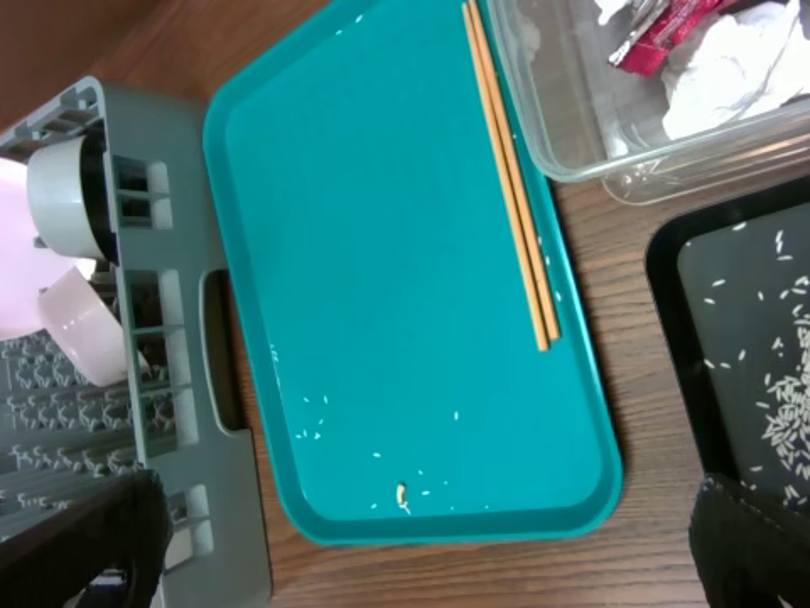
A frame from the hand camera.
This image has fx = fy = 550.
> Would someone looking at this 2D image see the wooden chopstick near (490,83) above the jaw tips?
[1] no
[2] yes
2
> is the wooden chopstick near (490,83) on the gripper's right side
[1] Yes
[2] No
1
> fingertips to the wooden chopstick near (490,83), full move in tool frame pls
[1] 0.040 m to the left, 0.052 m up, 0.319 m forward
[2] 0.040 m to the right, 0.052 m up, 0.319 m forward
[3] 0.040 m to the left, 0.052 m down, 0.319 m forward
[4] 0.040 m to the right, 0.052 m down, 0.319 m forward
2
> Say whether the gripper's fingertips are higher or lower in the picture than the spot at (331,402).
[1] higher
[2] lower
2
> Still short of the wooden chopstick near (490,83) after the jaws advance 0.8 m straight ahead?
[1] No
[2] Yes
1
